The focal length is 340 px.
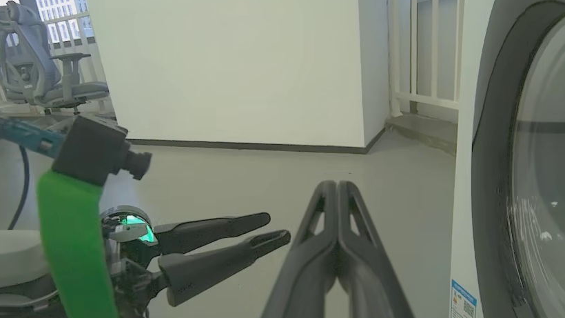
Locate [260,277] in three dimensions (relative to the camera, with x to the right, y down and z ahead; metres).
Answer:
(-0.053, 0.296, 0.881)

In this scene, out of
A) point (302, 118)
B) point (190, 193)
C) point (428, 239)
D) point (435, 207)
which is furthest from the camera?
point (302, 118)

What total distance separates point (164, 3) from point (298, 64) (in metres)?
0.742

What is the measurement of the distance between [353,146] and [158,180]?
2.906 feet

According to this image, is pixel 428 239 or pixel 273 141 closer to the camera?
pixel 428 239

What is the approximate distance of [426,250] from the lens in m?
0.871

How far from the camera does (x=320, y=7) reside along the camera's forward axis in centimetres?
143.1

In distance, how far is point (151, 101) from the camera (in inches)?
78.11

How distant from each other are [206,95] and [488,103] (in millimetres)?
1573

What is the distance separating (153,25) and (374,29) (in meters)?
1.116

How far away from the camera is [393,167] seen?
54.23 inches

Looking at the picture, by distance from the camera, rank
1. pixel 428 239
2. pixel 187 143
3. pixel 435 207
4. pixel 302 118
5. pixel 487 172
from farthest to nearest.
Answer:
1. pixel 187 143
2. pixel 302 118
3. pixel 435 207
4. pixel 428 239
5. pixel 487 172

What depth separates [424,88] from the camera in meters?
1.523

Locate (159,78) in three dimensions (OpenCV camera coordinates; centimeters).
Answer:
(-66.2, -43.6, 189.1)

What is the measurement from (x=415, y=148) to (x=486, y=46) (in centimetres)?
120.4

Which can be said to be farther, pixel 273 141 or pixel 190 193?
pixel 273 141

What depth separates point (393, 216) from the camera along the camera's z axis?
104.6cm

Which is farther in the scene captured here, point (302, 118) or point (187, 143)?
point (187, 143)

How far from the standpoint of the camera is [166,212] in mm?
1269

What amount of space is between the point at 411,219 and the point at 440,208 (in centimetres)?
11.5

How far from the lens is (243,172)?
1.554 metres

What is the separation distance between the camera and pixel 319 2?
141.9 cm

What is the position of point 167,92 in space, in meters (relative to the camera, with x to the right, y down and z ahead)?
(-0.620, -0.363, 1.902)
